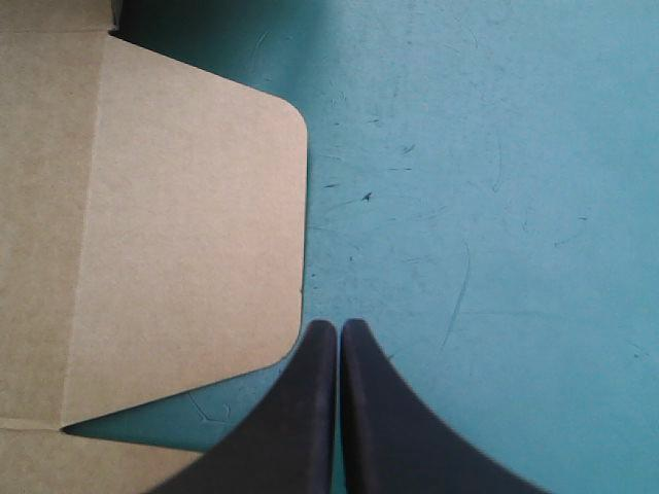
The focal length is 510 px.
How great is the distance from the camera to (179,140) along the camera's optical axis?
0.245 metres

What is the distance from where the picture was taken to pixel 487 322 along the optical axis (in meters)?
0.226

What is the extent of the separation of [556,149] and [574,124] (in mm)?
17

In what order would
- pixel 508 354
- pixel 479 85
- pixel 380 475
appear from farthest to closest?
pixel 479 85
pixel 508 354
pixel 380 475

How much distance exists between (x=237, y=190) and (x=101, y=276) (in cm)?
7.0

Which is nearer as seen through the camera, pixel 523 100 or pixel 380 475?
pixel 380 475

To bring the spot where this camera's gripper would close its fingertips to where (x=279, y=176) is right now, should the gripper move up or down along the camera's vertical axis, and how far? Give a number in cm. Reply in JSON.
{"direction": "up", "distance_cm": 5.5}

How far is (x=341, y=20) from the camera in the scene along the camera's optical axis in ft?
0.908

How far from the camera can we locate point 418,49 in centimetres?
27.0

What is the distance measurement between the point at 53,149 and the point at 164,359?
108 mm

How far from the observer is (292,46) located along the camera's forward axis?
27.3 cm

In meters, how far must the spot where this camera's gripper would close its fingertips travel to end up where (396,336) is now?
0.108

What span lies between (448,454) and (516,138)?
21.3 centimetres

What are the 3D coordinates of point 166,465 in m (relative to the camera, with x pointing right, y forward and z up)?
(-0.065, 0.207, -0.098)

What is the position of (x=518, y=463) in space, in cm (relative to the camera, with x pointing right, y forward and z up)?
(7.7, 20.9, -9.8)

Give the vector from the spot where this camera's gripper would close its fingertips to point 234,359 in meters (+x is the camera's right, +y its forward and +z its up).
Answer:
(-0.042, 0.098, -0.027)

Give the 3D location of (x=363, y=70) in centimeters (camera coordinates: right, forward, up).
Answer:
(1.9, 26.7, 8.0)

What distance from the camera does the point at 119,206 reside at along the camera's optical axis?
0.759 feet

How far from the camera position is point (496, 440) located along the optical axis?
212 mm

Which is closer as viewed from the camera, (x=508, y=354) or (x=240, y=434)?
(x=240, y=434)

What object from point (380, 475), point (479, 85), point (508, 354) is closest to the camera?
point (380, 475)

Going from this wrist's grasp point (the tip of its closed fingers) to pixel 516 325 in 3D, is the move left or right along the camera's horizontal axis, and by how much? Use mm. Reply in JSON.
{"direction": "right", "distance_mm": 81}

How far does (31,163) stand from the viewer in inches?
9.06

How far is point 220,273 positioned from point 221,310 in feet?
0.055

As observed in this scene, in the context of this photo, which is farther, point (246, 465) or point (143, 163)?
point (143, 163)

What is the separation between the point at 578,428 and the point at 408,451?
0.180m

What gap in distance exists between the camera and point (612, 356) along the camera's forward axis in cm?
22.1
